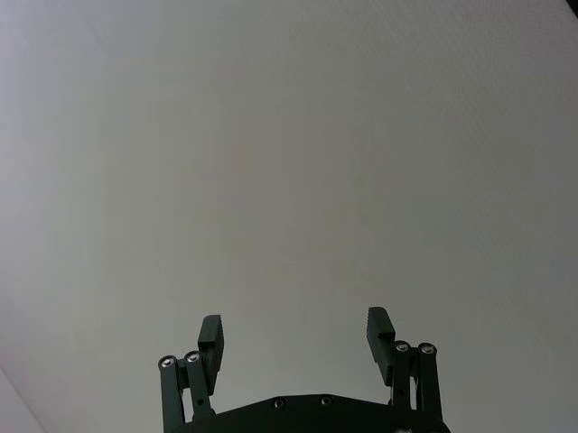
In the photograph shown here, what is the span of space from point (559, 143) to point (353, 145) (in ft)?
0.297

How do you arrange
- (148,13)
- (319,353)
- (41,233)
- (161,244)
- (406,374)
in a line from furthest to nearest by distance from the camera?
(41,233) → (161,244) → (319,353) → (148,13) → (406,374)

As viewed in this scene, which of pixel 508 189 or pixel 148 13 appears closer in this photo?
pixel 508 189

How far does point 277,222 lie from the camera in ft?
0.785

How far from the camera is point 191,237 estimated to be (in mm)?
289

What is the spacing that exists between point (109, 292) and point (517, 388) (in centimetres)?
37.8

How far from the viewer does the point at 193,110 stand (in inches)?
9.39

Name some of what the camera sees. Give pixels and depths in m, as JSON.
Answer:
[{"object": "wall", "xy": [294, 322], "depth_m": 0.266}]

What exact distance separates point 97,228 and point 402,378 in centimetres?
32.3

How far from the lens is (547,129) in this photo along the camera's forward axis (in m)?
0.148

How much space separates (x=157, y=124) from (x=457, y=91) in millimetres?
199

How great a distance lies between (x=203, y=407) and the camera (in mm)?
133

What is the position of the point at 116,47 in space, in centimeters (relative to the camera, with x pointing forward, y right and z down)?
(25.1, -12.1, -12.1)

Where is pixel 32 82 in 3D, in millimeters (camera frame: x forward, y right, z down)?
(314, -227, -120)

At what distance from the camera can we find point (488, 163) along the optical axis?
0.537 feet

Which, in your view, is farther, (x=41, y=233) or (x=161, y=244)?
(x=41, y=233)

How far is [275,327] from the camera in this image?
0.279m

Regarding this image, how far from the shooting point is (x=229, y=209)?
256 mm
